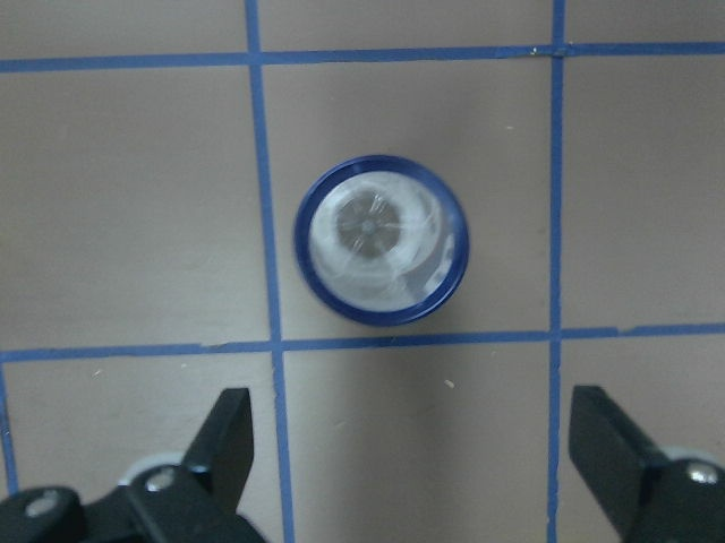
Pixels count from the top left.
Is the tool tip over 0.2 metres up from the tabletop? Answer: yes
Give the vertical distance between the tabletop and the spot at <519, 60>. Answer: roughly 0.000 metres
